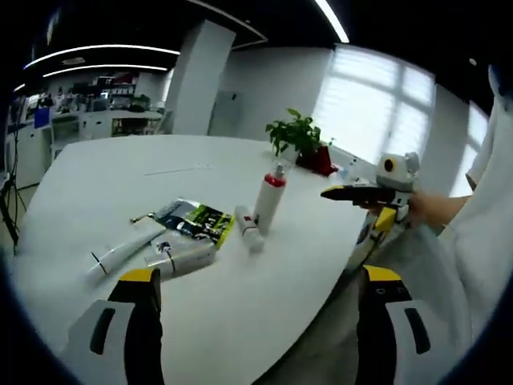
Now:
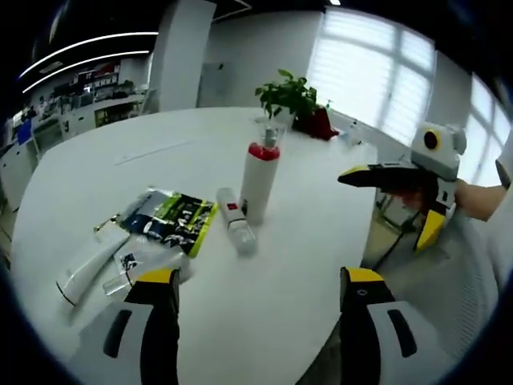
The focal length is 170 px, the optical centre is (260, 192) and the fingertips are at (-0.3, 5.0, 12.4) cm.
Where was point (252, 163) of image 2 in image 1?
[265, 188]
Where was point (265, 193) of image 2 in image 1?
[272, 212]
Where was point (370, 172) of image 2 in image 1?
[344, 190]
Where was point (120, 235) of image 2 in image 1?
[156, 228]
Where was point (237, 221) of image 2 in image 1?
[251, 228]
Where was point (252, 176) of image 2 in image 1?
[264, 197]
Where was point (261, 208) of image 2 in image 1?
[269, 223]
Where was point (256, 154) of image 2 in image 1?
[269, 181]
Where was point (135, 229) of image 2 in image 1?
[170, 226]
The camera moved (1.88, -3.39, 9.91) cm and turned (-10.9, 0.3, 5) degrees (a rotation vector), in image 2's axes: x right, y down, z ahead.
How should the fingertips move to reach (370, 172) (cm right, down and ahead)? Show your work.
In image 1: (344, 190)
Lens distortion: too large to triangulate
Estimated depth ≈ 18.9 cm
Right of the camera ≈ 14.6 cm
Down from the camera ≈ -2.7 cm
From the fingertips = (right, down, depth) − fingertips = (14.6, -2.7, 18.9) − (-0.3, 5.0, 12.4) = (14.9, -7.7, 6.5) cm
Would closing now pinch that exact spot? no
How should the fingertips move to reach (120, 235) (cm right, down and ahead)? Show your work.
In image 1: (156, 228)
Lens distortion: too large to triangulate
Estimated depth ≈ 18.8 cm
Right of the camera ≈ -21.2 cm
Down from the camera ≈ 6.5 cm
From the fingertips = (right, down, depth) − fingertips = (-21.2, 6.5, 18.8) − (-0.3, 5.0, 12.4) = (-20.9, 1.5, 6.4) cm
Would closing now pinch that exact spot? no
